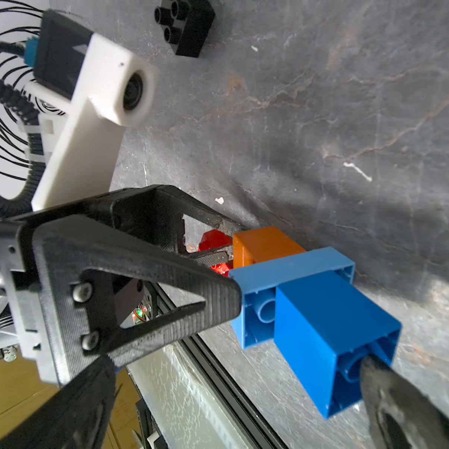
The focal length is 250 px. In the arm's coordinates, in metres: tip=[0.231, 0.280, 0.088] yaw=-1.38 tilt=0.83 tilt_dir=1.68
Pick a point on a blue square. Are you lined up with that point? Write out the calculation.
Blue square: at (323, 340)
Where the gripper would land, going straight down: (281, 330)
Error right in the image ≈ 0.022 m
Error up in the image ≈ 0.015 m (measured in the arm's xy plane; from this camera angle, the point appears below the landing spot)
Image right, in the arm's axes = (cos(yaw), sin(yaw)) = (cos(-1.38), sin(-1.38)) = (0.190, -0.982)
Image up, in the arm's axes = (-sin(yaw), cos(yaw)) = (0.982, 0.190)
Move = error right * image right + error up * image up = 0.022 * (0.190, -0.982) + 0.015 * (0.982, 0.190) = (0.019, -0.019) m
Goal = tip + move = (0.231, 0.280) + (0.019, -0.019) = (0.250, 0.261) m
Distance to move = sqrt(0.019^2 + (-0.019)^2) = 0.027 m
Lined up (within 0.02 m)? 0.027 >= 0.02, so no
